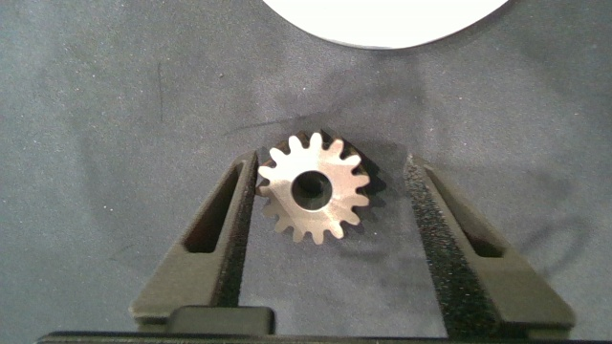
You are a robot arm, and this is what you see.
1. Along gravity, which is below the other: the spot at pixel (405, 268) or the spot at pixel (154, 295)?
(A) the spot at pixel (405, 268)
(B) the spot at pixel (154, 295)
(A)
